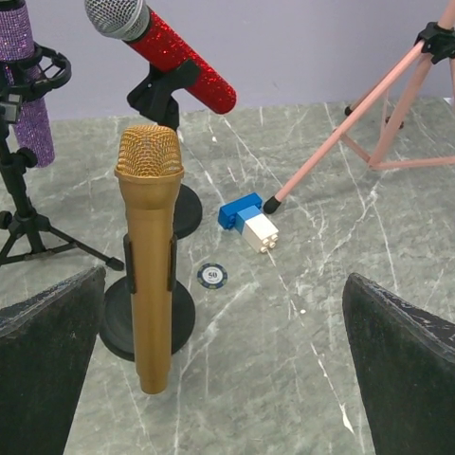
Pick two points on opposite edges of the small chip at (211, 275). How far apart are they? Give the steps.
Physical size ≈ 4.0 cm
Endpoints: (196, 275), (227, 275)
Size in pixels = 227 − 196 = 31 px
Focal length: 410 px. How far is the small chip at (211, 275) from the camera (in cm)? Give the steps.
Depth = focal length × physical size ÷ size in pixels = 410 × 4.0 ÷ 31 = 52.9 cm
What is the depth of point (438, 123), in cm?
89.3
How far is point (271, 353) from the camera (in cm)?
48.8
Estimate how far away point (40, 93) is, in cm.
39.8
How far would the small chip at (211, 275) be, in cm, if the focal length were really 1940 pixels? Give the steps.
Depth = focal length × physical size ÷ size in pixels = 1940 × 4.0 ÷ 31 = 250.3 cm
